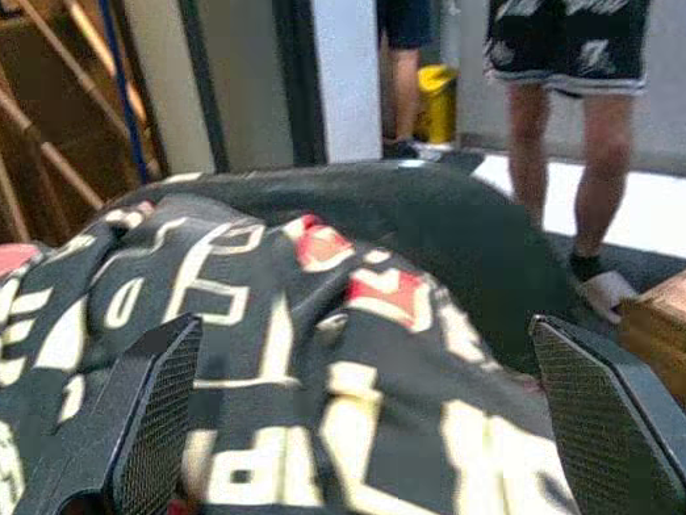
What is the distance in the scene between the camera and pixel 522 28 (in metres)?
1.000

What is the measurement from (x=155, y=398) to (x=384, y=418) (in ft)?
0.223

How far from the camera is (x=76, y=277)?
163 millimetres

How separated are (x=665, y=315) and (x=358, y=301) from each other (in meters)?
1.004

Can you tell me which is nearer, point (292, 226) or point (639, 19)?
point (292, 226)

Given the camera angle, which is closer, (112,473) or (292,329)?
(112,473)

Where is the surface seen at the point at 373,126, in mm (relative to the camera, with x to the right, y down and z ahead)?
(59, -256, 1056)

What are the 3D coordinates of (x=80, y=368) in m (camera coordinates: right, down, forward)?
(-0.070, 0.030, 0.139)

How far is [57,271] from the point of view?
0.549ft

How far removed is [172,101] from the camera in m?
0.828

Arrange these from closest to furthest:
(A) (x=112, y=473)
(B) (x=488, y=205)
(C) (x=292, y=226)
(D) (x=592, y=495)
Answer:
(A) (x=112, y=473) < (D) (x=592, y=495) < (C) (x=292, y=226) < (B) (x=488, y=205)

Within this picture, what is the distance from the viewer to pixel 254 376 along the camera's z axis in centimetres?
13.3

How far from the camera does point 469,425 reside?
0.470 feet

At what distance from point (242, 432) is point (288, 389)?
0.015 metres

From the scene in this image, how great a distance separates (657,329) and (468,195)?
81.8 cm

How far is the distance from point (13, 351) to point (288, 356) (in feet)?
0.265

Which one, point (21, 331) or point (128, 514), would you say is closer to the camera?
point (128, 514)

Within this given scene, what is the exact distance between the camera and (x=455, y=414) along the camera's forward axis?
143mm

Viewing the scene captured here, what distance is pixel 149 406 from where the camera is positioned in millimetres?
79

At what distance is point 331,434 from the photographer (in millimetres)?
127

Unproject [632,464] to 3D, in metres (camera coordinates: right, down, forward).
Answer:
(0.041, 0.029, 0.078)

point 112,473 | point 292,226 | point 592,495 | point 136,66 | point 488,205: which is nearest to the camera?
point 112,473

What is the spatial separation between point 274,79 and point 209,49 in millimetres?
134
